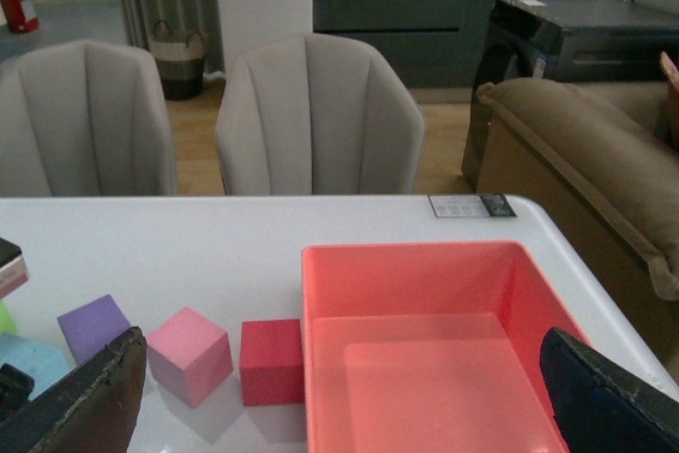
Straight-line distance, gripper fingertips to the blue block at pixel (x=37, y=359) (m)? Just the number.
0.384
